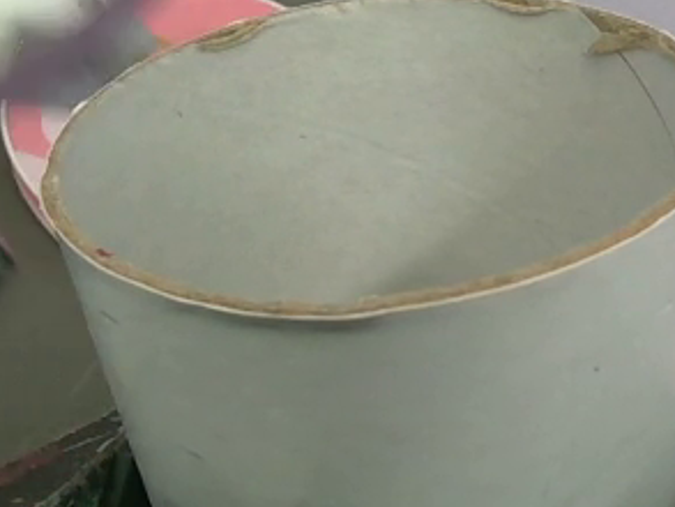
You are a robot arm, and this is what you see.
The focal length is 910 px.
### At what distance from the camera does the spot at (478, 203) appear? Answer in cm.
10.9 centimetres

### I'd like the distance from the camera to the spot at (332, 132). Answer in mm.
113 millimetres

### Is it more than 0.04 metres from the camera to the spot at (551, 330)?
yes

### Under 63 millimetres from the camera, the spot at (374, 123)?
no

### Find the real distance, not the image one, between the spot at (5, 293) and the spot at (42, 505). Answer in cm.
41.0 centimetres

